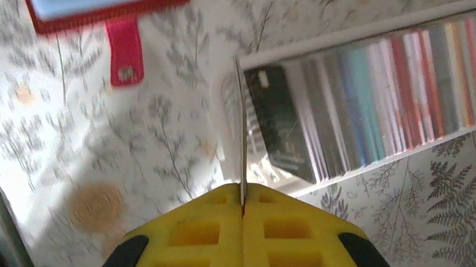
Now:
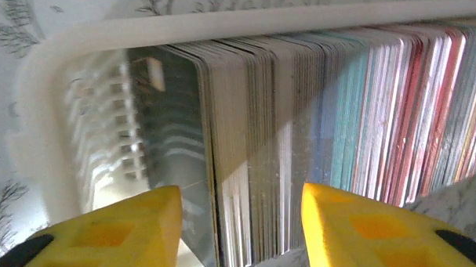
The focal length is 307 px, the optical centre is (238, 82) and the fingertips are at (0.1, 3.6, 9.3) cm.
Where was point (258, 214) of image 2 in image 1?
[326, 144]
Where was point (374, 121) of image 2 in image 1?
[381, 86]
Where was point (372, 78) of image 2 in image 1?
[370, 62]
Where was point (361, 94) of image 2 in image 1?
[367, 72]
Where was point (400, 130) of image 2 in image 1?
[401, 90]
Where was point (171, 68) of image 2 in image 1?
[270, 71]
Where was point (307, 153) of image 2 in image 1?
[343, 106]
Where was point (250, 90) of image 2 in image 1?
[306, 77]
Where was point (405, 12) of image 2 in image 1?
[381, 27]
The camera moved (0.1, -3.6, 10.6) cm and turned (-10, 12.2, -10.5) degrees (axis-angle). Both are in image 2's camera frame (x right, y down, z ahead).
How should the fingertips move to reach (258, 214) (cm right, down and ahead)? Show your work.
Same point in image 1: (326, 144)
Lens distortion: small
Corrected for the turn = (326, 144) rotated by (10, -12.2, 10.5) degrees = (250, 97)
Parallax in y = 97 − 214 = -117 px
Pixels from centre = 97 − 82 = 15 px
Depth = (focal length × move down − pixels from centre × move ahead) / parallax = (307 × (-3.6) − 15 × 10.6) / (-117) = (-1105.2 − 159) / (-117) = -1264.2 / (-117) = 10.8 cm
Right of the camera = (x − centre x) × depth / focal length = (258 − 238) × 10.8 / 307 = 0.7 cm
Down from the camera = (y − centre y) × depth / focal length = (214 − 82) × 10.8 / 307 = 4.6 cm
From the fingertips = (right, down, depth) − fingertips = (0.7, 4.6, 10.8) − (0.1, 3.6, 9.3) = (0.6, 1.0, 1.5) cm
If I closed now, would that point be between the fingertips? maybe
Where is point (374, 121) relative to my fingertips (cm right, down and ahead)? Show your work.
Same point in image 1: (381, 86)
Lens distortion: small
Corrected for the turn = (381, 86) rotated by (10, -12.2, 10.5) degrees = (310, 52)
Parallax in y = 52 − 121 = -69 px
Pixels from centre = 52 − 82 = -30 px
Depth = (focal length × move down − pixels from centre × move ahead) / parallax = (307 × (-3.6) − (-30) × 10.6) / (-69) = (-1105.2 − (-318)) / (-69) = -787.2 / (-69) = 11.4 cm
Right of the camera = (x − centre x) × depth / focal length = (374 − 238) × 11.4 / 307 = 5.1 cm
Down from the camera = (y − centre y) × depth / focal length = (121 − 82) × 11.4 / 307 = 1.4 cm
From the fingertips = (right, down, depth) − fingertips = (5.1, 1.4, 11.4) − (0.1, 3.6, 9.3) = (5.0, -2.2, 2.1) cm
If I closed now, would that point be between the fingertips? no
